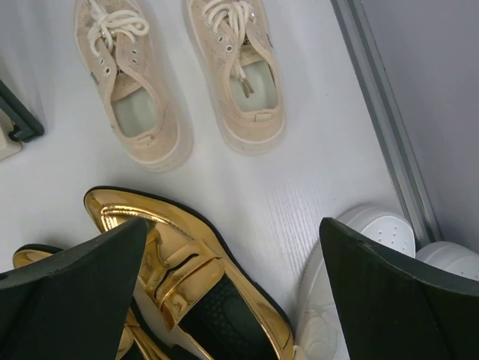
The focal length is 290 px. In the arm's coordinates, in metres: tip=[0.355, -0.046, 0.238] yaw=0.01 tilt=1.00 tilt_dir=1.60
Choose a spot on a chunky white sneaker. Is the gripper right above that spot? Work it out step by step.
Chunky white sneaker: at (319, 337)
Spot straight below the gripper: (238, 220)
Offset right in the picture ≈ 0.084 m
Offset up in the picture ≈ -0.116 m
Picture right, in the arm's axes = (cos(yaw), sin(yaw)) = (cos(0.01), sin(0.01)) = (1.000, 0.010)
Picture up, in the arm's axes = (-sin(yaw), cos(yaw)) = (-0.010, 1.000)
Move = offset right · picture right + offset up · picture up = 0.084 · (1.000, 0.010) + (-0.116) · (-0.010, 1.000) = (0.085, -0.115) m
New position = tip + move = (0.355, -0.046) + (0.085, -0.115) = (0.440, -0.161) m
Length of the move = √(0.085² + (-0.115)²) = 0.143 m
Lined up (within 0.02 m)? 0.143 ≥ 0.02, so no
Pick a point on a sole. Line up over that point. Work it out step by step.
Sole: at (247, 148)
Spot straight below the gripper: (238, 220)
Offset right in the picture ≈ 0.011 m
Offset up in the picture ≈ 0.086 m
Picture right, in the arm's axes = (cos(yaw), sin(yaw)) = (cos(0.01), sin(0.01)) = (1.000, 0.010)
Picture up, in the arm's axes = (-sin(yaw), cos(yaw)) = (-0.010, 1.000)
Move = offset right · picture right + offset up · picture up = 0.011 · (1.000, 0.010) + 0.086 · (-0.010, 1.000) = (0.010, 0.086) m
New position = tip + move = (0.355, -0.046) + (0.010, 0.086) = (0.365, 0.040) m
Length of the move = √(0.010² + 0.086²) = 0.087 m
Lined up before the move (within 0.02 m)? 0.087 ≥ 0.02, so no
